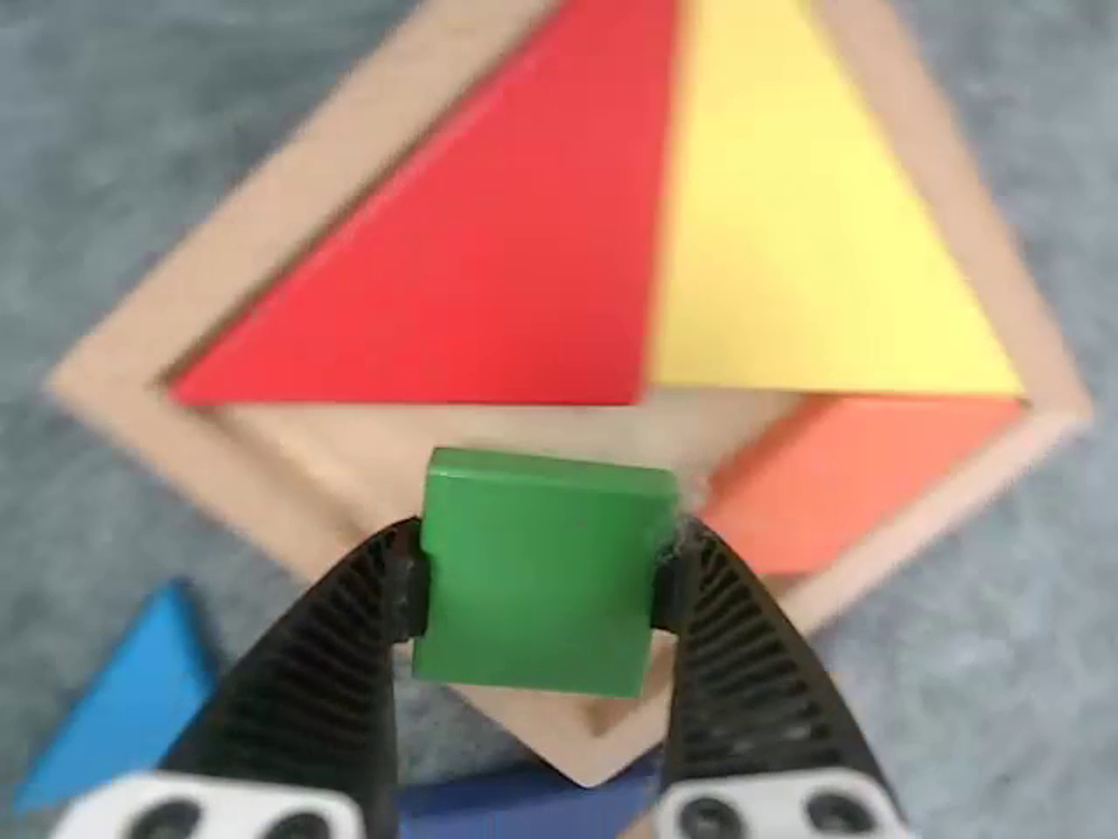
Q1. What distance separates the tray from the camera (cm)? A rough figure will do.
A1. 11 cm

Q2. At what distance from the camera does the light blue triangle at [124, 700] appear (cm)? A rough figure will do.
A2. 14 cm

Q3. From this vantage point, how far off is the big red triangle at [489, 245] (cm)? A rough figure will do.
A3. 12 cm

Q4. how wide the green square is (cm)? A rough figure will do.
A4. 3 cm

